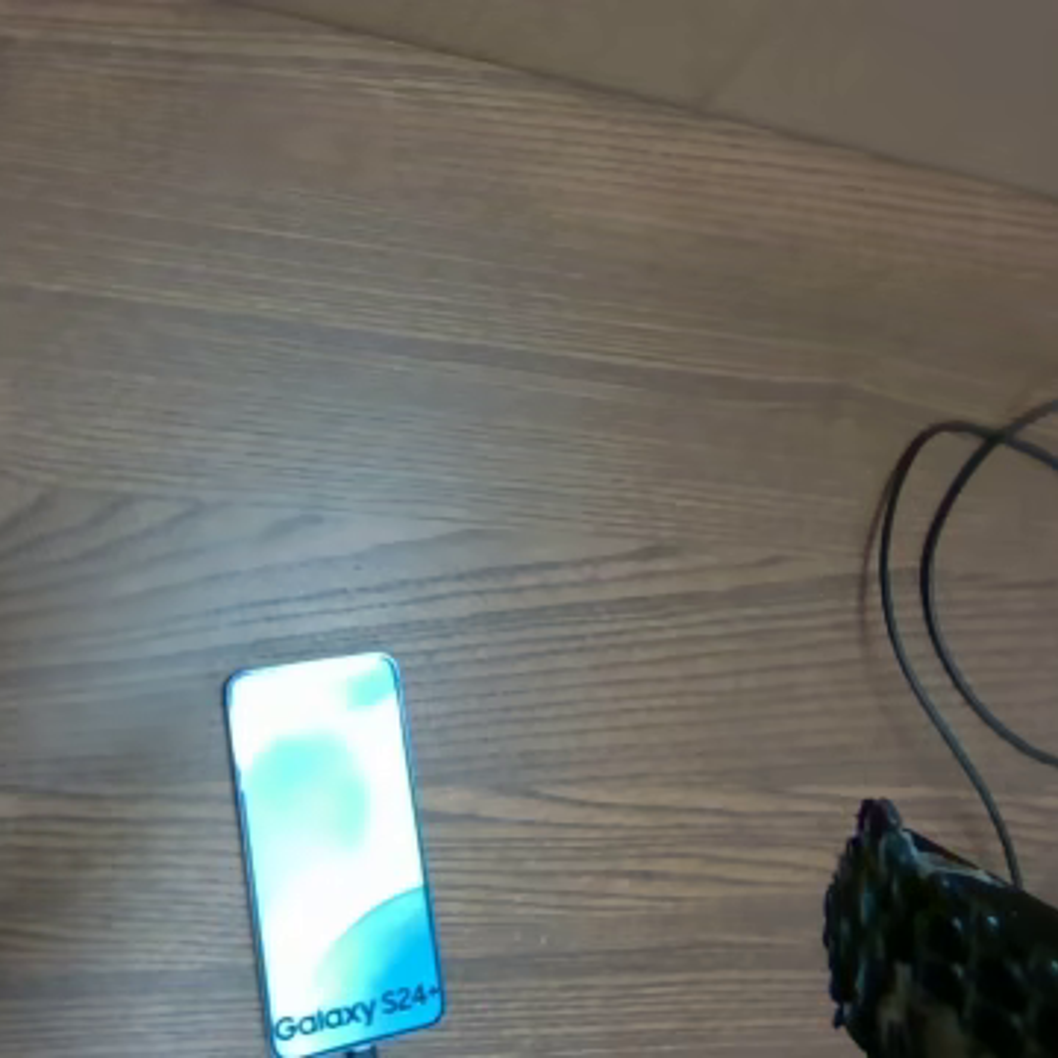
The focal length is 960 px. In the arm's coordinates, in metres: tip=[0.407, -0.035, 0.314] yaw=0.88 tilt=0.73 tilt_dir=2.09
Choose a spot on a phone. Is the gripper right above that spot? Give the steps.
Phone: pixel (351, 980)
Going straight down, the gripper lands at: (150, 770)
Gap right in the picture ~ 0.086 m
Gap up in the picture ~ -0.085 m
Picture right, in the arm's axes = (cos(yaw), sin(yaw)) = (cos(0.88), sin(0.88)) = (0.637, 0.771)
Picture up, in the arm's axes = (-sin(yaw), cos(yaw)) = (-0.771, 0.637)
Move = gap right * picture right + gap up * picture up = 0.086 * (0.637, 0.771) + (-0.085) * (-0.771, 0.637) = (0.120, 0.012) m
Target = tip + move = (0.407, -0.035) + (0.120, 0.012) = (0.527, -0.023) m
Length of the move = sqrt(0.120**2 + 0.012**2) = 0.121 m
Lined up (within 0.02 m)? 0.121 >= 0.02, so no
